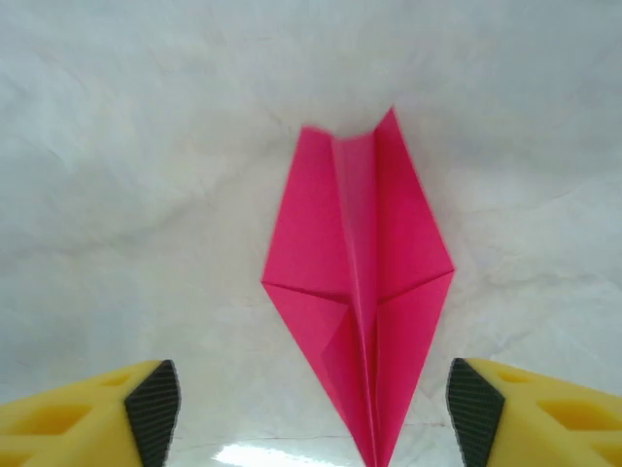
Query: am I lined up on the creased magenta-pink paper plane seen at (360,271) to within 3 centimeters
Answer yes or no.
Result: no
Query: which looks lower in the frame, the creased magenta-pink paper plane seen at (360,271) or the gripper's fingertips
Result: the gripper's fingertips
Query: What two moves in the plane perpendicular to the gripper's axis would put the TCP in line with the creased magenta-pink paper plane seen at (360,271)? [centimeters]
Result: 2.8 to the right, 4.0 down
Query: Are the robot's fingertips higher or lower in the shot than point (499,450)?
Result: higher
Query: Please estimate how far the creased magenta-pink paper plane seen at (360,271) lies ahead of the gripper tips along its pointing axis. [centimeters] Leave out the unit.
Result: 11.5
